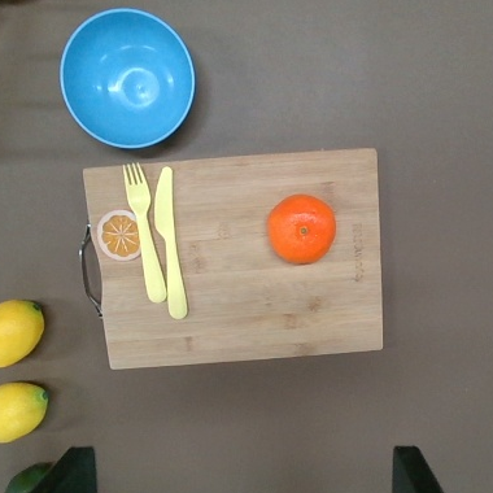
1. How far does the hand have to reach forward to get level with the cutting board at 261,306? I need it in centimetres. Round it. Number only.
43
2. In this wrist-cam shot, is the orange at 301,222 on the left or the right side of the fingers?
right
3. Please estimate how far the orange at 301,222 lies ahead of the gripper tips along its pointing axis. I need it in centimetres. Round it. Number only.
36
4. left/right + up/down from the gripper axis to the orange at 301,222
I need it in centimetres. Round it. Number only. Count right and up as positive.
[3, 8]
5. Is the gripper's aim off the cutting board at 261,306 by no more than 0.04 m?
Yes.
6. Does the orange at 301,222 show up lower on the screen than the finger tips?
No.
